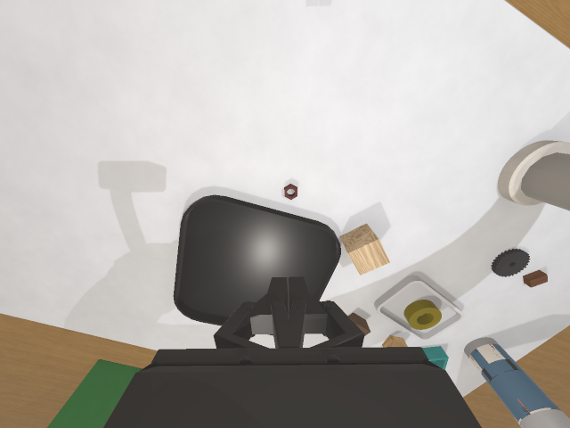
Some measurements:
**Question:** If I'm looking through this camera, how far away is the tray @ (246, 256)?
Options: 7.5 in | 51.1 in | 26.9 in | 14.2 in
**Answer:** 14.2 in

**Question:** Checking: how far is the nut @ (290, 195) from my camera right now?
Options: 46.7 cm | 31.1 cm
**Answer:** 31.1 cm

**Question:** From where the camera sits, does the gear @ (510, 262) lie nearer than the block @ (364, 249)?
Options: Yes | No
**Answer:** No

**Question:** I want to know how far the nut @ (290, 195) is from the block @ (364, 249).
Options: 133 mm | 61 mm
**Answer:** 133 mm

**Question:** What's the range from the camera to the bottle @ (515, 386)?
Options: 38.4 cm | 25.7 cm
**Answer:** 38.4 cm

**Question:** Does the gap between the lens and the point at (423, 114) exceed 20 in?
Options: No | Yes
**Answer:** No

